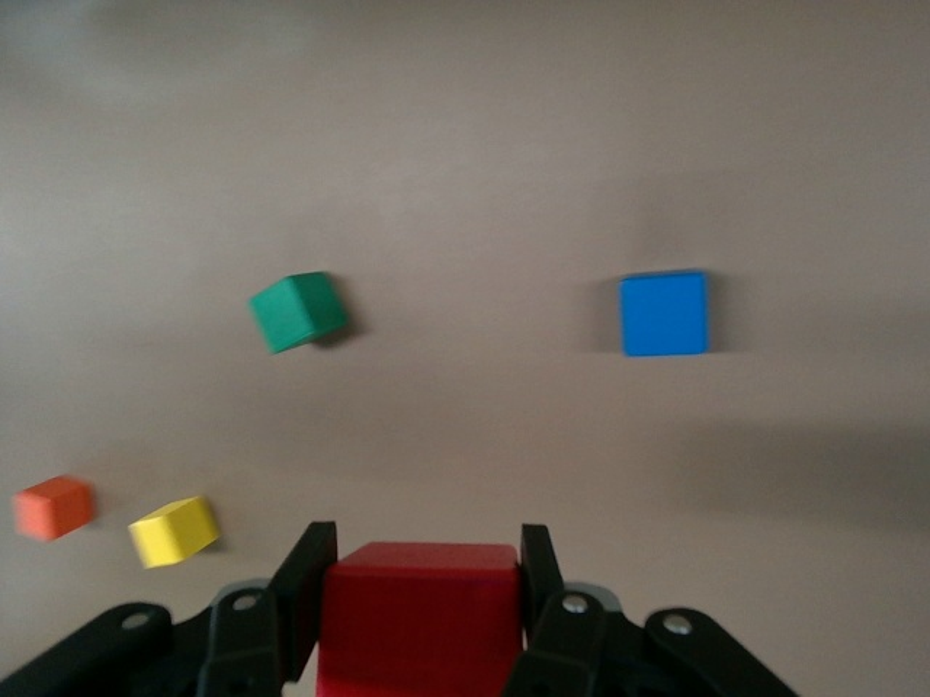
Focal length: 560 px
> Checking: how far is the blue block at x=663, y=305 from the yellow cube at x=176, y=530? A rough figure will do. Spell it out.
Fifty-one centimetres
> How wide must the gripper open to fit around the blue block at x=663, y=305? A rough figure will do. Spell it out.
Five centimetres
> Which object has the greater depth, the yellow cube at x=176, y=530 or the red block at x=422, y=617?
The yellow cube
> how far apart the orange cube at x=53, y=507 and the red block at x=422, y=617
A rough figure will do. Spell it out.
Sixty-six centimetres
